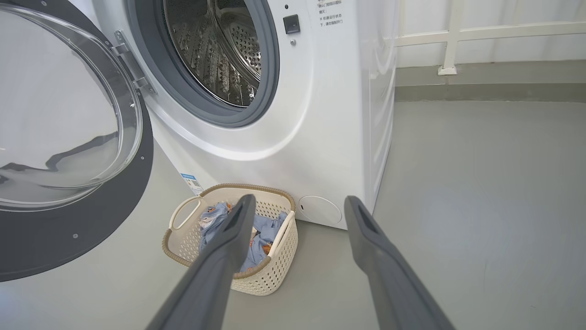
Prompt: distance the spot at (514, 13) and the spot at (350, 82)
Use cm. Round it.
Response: 91 cm

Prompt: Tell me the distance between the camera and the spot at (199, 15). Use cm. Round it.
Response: 56 cm

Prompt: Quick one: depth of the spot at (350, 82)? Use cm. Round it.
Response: 31 cm

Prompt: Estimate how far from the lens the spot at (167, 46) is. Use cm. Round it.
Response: 48 cm

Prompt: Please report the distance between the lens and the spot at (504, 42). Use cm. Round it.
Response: 87 cm

